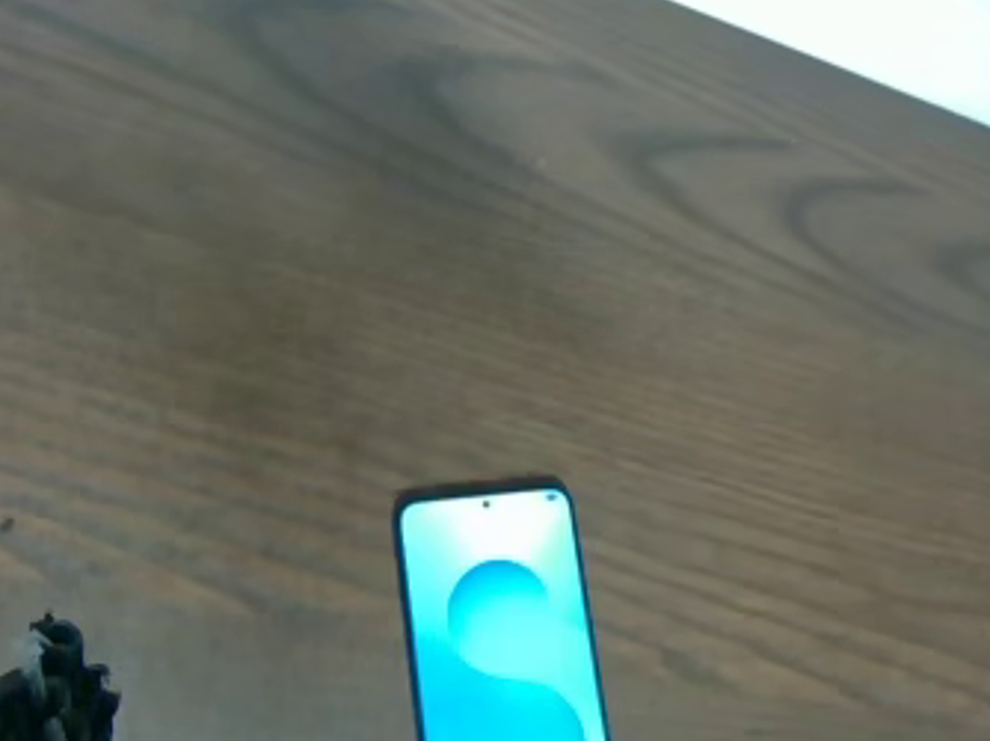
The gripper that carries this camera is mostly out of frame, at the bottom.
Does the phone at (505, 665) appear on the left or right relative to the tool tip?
left
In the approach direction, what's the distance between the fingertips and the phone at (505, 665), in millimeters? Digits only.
220
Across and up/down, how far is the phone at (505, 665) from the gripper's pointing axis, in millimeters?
left: 22, down: 191
